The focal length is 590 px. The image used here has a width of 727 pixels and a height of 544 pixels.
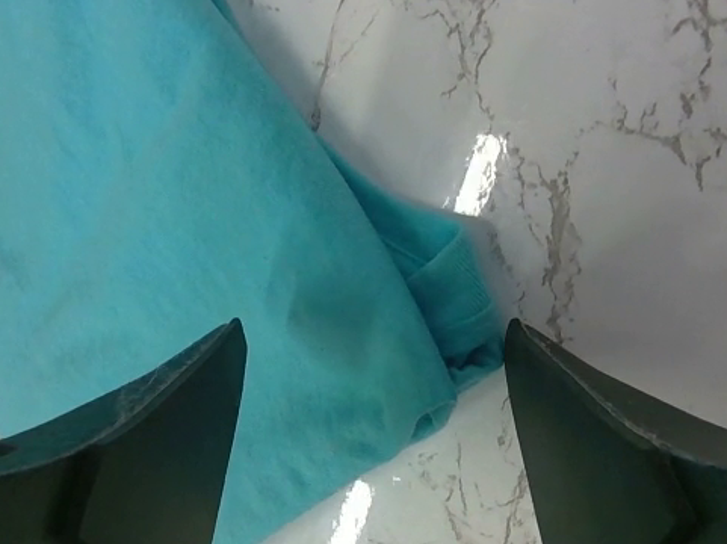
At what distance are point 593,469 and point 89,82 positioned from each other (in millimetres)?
186

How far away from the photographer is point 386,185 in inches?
6.45

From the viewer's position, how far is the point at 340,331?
0.538ft

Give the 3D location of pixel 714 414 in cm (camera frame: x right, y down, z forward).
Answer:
(7.9, 3.2, 13.1)

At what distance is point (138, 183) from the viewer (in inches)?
7.47

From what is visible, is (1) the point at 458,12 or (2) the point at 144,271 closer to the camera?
(1) the point at 458,12

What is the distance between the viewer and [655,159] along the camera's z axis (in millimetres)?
127

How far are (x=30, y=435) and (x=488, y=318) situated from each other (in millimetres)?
104

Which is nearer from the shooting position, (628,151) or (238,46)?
(628,151)

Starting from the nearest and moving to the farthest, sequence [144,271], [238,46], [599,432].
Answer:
[599,432], [238,46], [144,271]

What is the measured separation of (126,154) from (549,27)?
0.13 metres

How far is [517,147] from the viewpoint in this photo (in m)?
0.14

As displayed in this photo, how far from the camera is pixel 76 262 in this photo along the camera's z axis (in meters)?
0.21

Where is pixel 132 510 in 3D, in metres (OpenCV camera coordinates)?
(-0.033, 0.034, 0.085)

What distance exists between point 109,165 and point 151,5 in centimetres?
5.4

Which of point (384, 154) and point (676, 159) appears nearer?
point (676, 159)

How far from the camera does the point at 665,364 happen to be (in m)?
0.13

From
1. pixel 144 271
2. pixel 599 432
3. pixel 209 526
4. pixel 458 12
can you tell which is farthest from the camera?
pixel 144 271

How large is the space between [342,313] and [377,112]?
0.183 feet

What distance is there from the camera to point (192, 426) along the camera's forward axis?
11.1cm

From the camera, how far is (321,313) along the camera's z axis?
0.17 metres

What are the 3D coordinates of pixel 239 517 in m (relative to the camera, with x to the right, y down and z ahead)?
(-0.042, 0.083, 0.202)

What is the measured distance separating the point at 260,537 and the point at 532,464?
11.3cm
